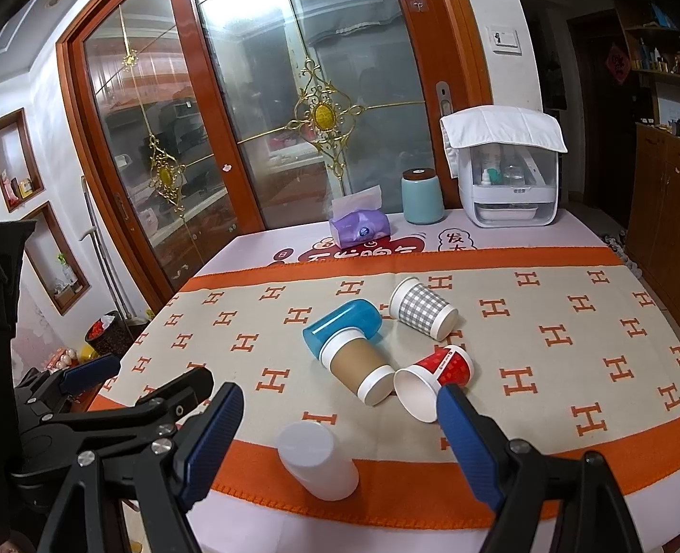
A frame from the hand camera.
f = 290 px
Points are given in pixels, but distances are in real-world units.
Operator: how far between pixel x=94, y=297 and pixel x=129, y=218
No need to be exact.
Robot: About 583 mm.
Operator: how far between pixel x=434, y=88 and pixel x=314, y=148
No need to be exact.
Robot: About 404 mm.
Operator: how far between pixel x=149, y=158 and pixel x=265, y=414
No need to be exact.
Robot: About 1183 mm.
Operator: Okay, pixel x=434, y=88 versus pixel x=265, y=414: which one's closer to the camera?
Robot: Pixel x=265, y=414.
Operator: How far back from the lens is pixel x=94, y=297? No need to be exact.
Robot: About 1256 mm.
